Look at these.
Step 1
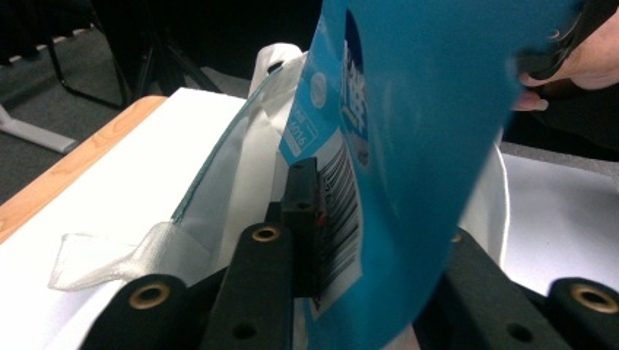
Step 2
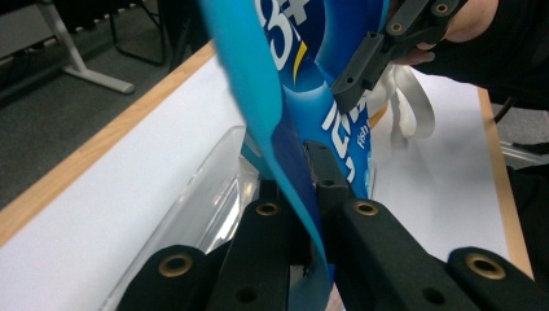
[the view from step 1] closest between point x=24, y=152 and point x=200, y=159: point x=200, y=159
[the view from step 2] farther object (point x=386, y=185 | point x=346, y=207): point x=386, y=185
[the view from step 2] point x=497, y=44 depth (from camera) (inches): 8.5
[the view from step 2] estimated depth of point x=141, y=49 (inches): 73.6
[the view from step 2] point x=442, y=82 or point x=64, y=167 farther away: point x=442, y=82
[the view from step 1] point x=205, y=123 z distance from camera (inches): 14.6
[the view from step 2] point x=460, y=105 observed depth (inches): 18.8
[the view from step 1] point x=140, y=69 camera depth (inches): 49.6
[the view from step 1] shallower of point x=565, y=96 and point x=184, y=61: point x=565, y=96
